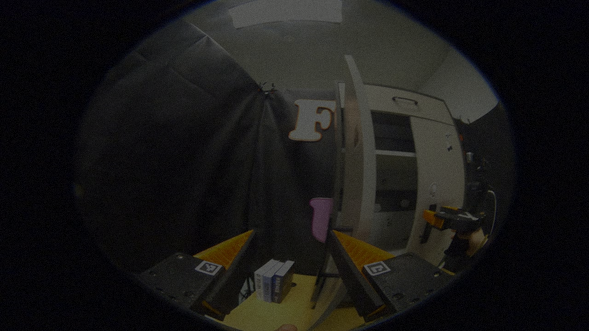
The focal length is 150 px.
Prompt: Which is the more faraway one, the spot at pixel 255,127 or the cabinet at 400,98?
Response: spot at pixel 255,127

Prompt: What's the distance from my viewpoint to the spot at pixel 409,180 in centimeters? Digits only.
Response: 54.9

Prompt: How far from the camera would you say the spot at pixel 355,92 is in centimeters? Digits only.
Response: 17.4

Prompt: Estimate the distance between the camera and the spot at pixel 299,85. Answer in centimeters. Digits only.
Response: 177.5

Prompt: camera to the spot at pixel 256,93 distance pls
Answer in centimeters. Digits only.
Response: 72.3

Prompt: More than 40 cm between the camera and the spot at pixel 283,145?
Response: yes

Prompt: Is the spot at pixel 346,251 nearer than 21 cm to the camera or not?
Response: yes

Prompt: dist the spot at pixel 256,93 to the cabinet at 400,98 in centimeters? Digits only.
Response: 71.9

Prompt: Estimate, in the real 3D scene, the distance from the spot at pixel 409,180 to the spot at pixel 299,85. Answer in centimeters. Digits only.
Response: 191.1

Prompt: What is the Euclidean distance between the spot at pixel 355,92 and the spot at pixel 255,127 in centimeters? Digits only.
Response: 60.9

